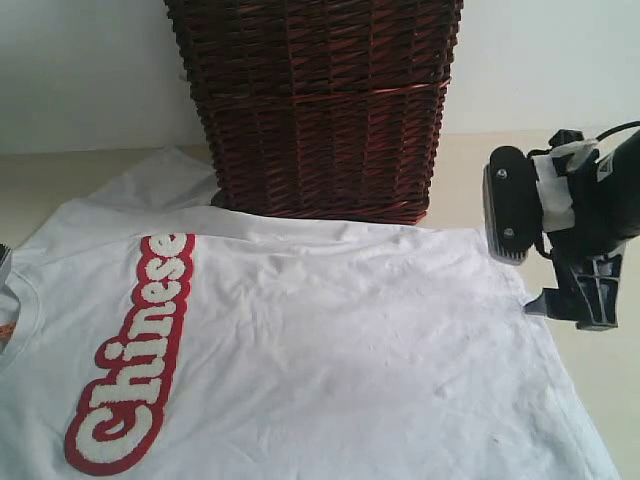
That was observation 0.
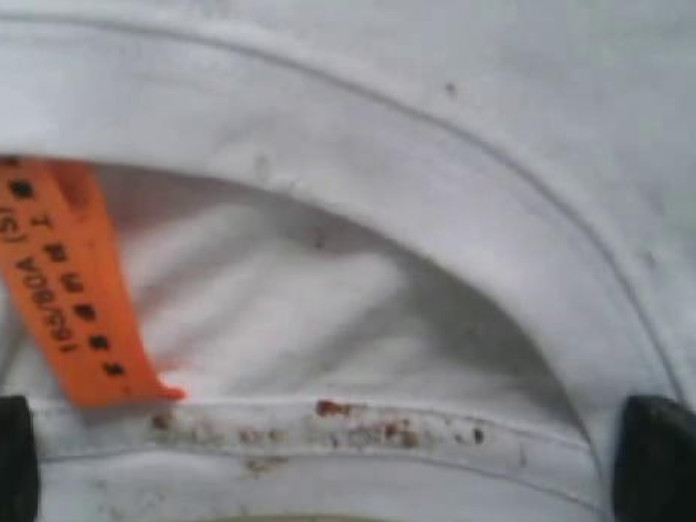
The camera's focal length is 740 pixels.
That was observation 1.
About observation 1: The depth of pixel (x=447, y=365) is 120 millimeters.
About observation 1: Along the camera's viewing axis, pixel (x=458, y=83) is 105 millimeters out.
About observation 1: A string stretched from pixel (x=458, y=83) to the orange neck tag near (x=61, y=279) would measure 62 millimeters.
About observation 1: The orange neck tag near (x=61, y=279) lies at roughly 103 millimeters from the camera.
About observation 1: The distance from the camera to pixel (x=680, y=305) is 118 millimeters.
